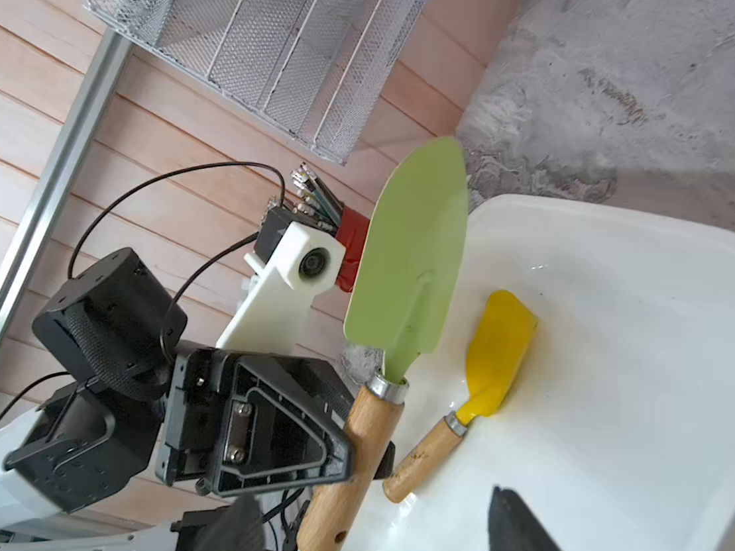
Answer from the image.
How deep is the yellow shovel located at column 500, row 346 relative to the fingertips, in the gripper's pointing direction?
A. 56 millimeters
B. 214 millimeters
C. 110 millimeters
B. 214 millimeters
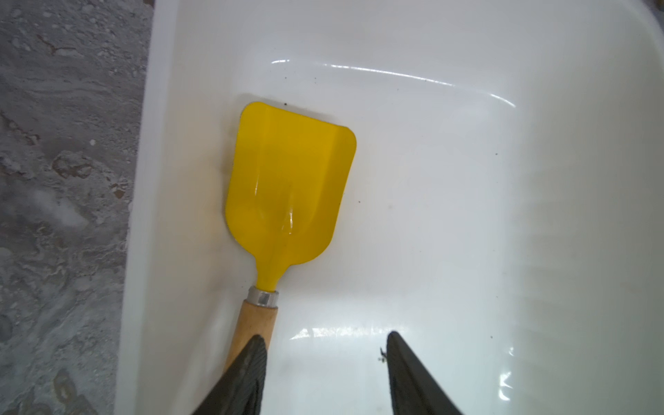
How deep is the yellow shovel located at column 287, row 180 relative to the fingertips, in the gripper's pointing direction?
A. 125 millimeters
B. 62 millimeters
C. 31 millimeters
B. 62 millimeters
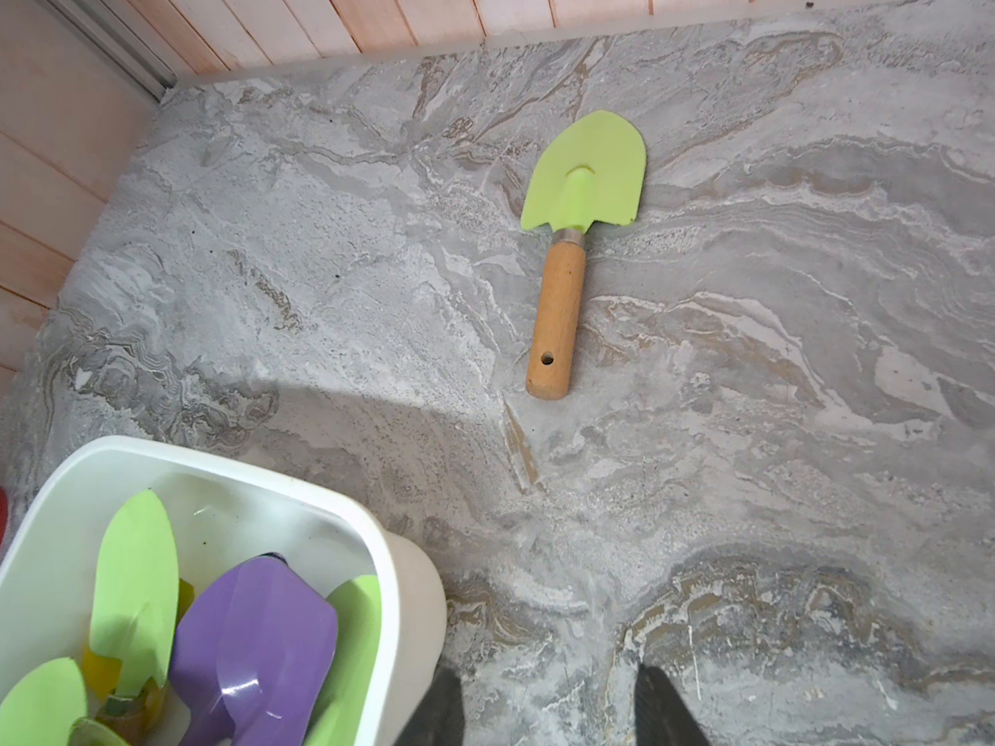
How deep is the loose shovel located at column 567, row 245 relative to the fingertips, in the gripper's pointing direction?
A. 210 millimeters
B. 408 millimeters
A. 210 millimeters
